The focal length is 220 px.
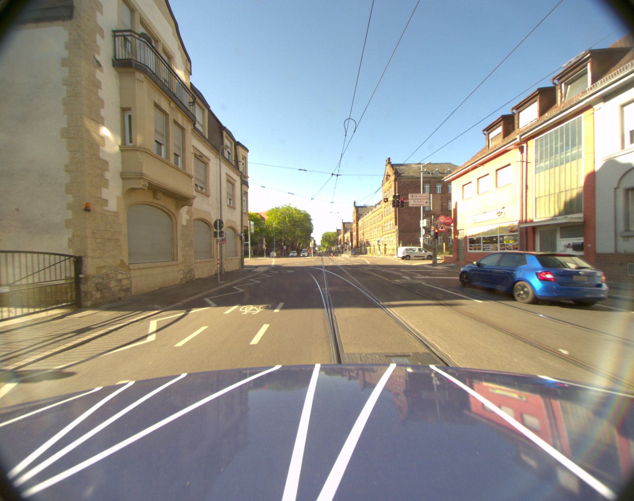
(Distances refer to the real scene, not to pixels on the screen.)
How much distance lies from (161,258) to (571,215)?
60.3 feet

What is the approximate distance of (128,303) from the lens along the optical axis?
7451 mm

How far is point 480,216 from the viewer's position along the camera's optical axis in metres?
15.9

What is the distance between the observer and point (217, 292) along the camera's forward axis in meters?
9.52

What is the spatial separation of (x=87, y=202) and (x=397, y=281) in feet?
37.7

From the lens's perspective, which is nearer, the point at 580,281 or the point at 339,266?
the point at 580,281

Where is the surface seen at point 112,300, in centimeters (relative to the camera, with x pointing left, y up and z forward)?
(660, -153, 715)

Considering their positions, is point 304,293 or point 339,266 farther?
point 339,266

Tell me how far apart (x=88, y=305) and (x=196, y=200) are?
7707 mm

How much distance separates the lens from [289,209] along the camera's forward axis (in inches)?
2904

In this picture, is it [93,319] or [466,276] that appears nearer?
[93,319]

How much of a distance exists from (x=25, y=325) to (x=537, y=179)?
20.4 m

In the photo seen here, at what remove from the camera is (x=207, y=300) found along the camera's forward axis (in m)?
8.09

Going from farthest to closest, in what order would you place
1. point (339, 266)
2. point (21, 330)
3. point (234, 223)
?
point (339, 266)
point (234, 223)
point (21, 330)

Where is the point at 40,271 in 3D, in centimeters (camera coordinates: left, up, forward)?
(792, -54, 636)

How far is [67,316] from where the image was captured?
604 cm

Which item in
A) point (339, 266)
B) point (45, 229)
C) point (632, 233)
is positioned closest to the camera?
point (45, 229)

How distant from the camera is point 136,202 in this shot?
26.8 feet

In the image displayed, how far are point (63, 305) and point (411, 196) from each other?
2060cm

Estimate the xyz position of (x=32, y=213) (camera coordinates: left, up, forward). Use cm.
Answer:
(812, 110, 632)

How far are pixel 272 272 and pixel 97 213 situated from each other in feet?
35.5

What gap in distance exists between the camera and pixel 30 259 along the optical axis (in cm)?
521

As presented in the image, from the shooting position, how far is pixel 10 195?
6314 millimetres
